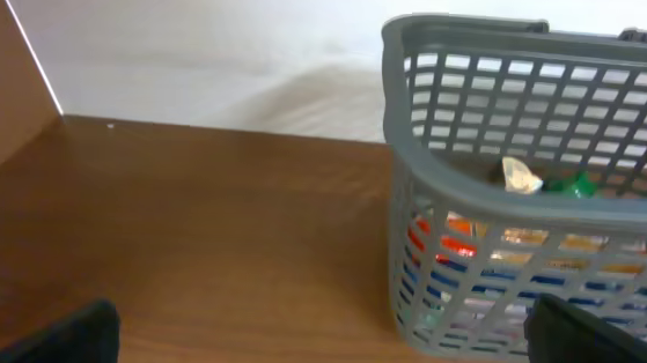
### How far does the spot at pixel (353,186) lie from the point of view of this shot (cm)? No need to be exact.
61 cm

### Range to the spot at pixel (100,349) (cm)? No need to be exact.
8 cm

### what is distance of the spot at pixel (286,207) to the camera
Measure in cm. No need to be exact.
57 cm

### The spot at pixel (601,133) to the spot at pixel (286,207), how far (cm)? No need to be exact.
43 cm

### distance camera the spot at pixel (322,319)
Measure in cm. No need to be exact.
43 cm

